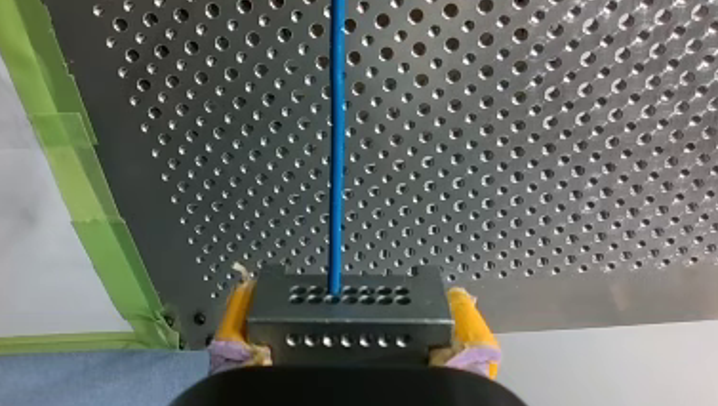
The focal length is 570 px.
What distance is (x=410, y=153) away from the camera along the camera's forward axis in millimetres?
401

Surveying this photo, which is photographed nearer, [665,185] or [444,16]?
[444,16]

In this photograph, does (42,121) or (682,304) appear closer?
(42,121)

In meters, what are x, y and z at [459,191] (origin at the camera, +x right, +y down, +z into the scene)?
(0.073, -0.008, 0.415)

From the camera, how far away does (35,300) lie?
507mm

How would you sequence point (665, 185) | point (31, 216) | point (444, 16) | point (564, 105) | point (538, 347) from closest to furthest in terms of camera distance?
point (444, 16) < point (564, 105) < point (665, 185) < point (31, 216) < point (538, 347)

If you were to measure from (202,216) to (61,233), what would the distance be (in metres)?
0.122

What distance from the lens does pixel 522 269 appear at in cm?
45.4

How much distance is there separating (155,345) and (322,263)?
19.6cm

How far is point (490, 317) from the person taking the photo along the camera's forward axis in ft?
1.597

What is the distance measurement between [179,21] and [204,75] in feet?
0.121

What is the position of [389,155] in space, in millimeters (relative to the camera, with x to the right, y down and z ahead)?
(21, -33, 400)

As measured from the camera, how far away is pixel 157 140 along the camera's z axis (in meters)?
0.400

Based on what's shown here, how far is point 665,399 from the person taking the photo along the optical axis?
536 millimetres

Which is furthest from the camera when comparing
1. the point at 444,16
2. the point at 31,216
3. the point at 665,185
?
the point at 31,216

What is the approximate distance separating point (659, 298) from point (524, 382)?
0.466ft

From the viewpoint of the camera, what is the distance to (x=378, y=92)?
0.374 m

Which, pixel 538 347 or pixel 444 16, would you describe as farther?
pixel 538 347

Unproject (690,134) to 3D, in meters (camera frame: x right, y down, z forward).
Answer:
(0.215, -0.044, 0.381)

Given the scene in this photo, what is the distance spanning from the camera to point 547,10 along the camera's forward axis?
0.341 metres

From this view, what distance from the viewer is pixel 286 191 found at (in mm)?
421

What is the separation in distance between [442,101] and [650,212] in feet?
0.574

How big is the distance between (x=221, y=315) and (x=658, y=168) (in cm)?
36.0
